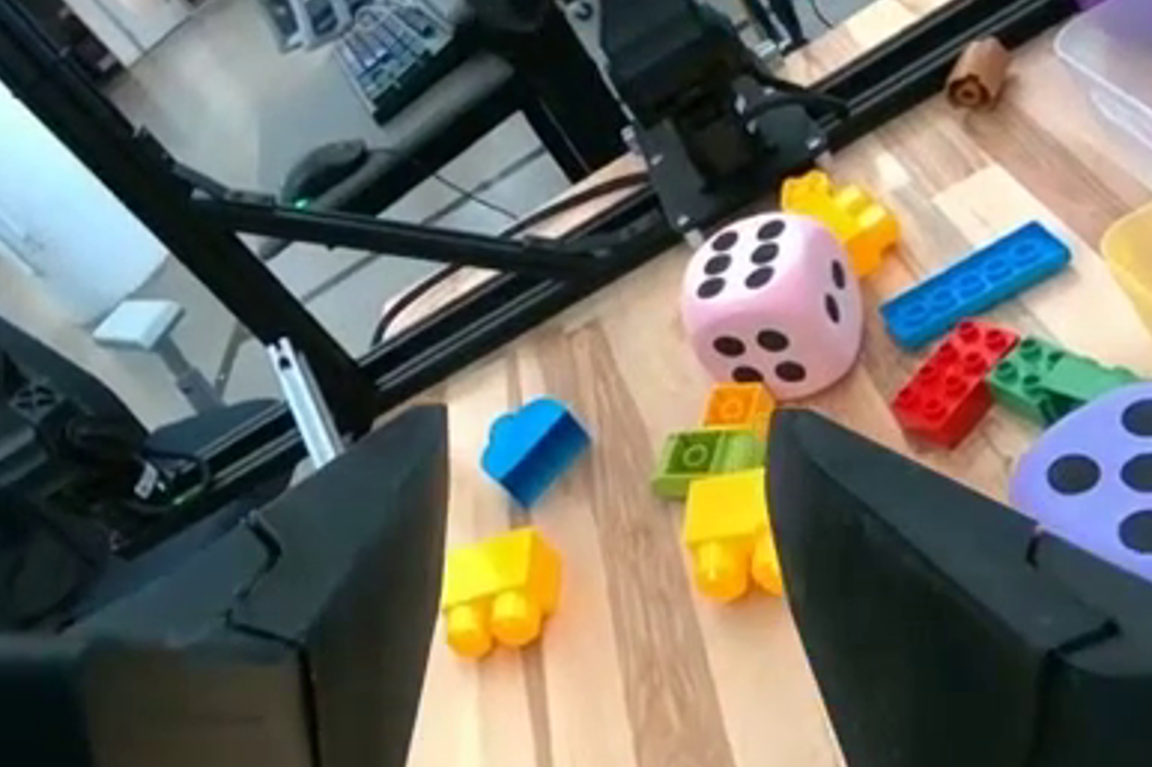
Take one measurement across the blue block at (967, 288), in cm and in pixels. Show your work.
True size ≈ 9.7 cm
Edge pixels: (890, 332), (1057, 239)
Apparent size = sqrt((1057 - 890)^2 + (332 - 239)^2) = 191 px
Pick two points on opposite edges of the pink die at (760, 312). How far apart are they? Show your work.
True size ≈ 9.9 cm
Edge pixels: (692, 335), (856, 281)
Apparent size = sqrt((856 - 692)^2 + (335 - 281)^2) = 173 px
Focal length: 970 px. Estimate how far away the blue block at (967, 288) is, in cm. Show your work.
Depth = focal length * true size / apparent size = 970 * 9.7 / 191 = 49.3 cm
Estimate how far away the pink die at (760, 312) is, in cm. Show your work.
Depth = focal length * true size / apparent size = 970 * 9.9 / 173 = 55.5 cm
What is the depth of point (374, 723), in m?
0.075
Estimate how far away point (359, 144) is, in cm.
109.1
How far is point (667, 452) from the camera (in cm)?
55.3
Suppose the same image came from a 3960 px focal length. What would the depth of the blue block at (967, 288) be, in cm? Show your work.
Depth = focal length * true size / apparent size = 3960 * 9.7 / 191 = 201.1 cm
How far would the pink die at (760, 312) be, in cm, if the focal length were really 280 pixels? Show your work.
Depth = focal length * true size / apparent size = 280 * 9.9 / 173 = 16.0 cm
